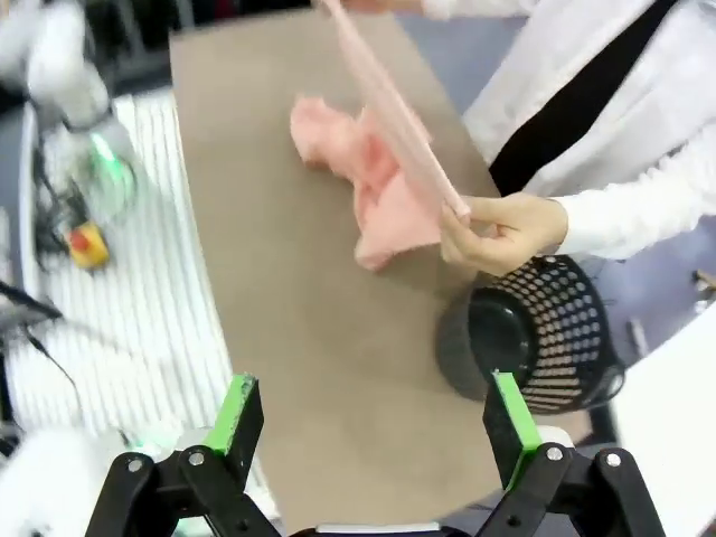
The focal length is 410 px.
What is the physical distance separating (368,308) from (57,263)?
2.334 feet

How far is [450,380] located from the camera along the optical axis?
25.26 inches

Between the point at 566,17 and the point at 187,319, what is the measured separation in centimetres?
89.0

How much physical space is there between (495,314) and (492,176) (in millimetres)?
307

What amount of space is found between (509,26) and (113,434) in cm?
313.9

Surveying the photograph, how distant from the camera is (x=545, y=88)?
0.595 metres

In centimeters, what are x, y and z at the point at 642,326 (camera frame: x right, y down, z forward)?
(154.3, 27.4, 181.0)

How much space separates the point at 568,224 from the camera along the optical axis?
0.407 m

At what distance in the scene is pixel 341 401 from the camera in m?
0.626

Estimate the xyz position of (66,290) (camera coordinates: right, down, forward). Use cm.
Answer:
(-64.8, 3.2, 73.2)

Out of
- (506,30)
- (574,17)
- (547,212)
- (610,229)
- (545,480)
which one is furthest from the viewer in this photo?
(506,30)

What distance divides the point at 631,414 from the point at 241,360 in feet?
2.638

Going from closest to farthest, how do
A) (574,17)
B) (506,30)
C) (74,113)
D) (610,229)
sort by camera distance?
(610,229) < (574,17) < (74,113) < (506,30)

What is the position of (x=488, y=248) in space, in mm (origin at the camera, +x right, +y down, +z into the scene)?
(134, -28, 404)

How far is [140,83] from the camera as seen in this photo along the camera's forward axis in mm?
1806

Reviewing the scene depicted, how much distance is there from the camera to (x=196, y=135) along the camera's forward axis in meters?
0.738

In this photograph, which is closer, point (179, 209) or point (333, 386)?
point (333, 386)

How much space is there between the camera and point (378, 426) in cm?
62.2

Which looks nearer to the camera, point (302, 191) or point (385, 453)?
point (385, 453)

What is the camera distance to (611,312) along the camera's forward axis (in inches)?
70.61

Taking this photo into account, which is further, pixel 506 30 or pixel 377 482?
pixel 506 30

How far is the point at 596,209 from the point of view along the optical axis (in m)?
0.426

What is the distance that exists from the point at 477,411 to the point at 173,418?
0.565 meters
